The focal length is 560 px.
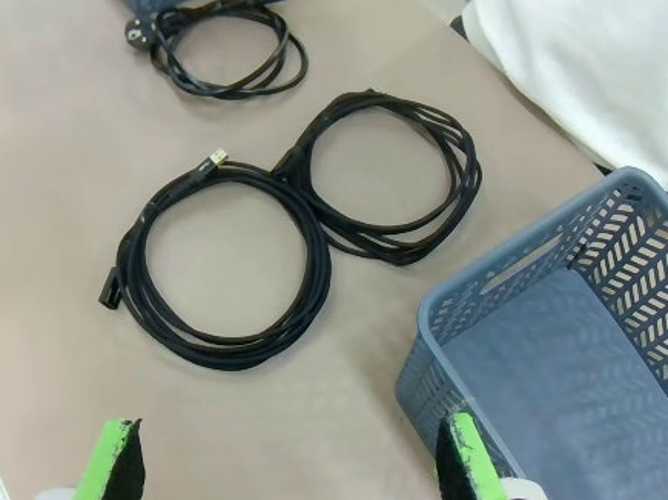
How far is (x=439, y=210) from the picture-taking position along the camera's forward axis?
18.03 inches

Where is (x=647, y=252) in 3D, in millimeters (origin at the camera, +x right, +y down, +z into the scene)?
(241, 0, 381)

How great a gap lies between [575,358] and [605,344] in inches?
1.39

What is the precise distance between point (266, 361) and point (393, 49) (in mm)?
365

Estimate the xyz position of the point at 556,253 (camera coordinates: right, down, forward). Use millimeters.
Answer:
(171, 2, 403)

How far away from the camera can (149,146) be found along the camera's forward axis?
1.579 ft

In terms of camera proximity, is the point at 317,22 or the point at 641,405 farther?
the point at 317,22

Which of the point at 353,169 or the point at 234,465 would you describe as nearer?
the point at 234,465

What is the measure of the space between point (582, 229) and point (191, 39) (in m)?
0.434

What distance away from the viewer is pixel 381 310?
1.398ft

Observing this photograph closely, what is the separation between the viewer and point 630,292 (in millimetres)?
411

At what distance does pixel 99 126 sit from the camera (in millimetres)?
489

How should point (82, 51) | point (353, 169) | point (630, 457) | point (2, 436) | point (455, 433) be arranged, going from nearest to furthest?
point (455, 433), point (2, 436), point (630, 457), point (353, 169), point (82, 51)

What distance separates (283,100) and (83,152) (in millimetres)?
196

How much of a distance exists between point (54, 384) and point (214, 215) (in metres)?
0.188

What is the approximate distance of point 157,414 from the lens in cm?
36.9

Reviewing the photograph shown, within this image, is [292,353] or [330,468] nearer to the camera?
[330,468]

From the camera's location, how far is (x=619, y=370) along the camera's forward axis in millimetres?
417

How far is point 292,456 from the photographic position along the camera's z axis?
0.366m

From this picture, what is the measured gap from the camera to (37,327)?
1.278ft

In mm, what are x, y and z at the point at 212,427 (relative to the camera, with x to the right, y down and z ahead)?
(-84, 125, 370)

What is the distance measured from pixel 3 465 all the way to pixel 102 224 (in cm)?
21.4

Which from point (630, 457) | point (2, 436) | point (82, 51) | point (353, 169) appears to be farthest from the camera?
point (82, 51)
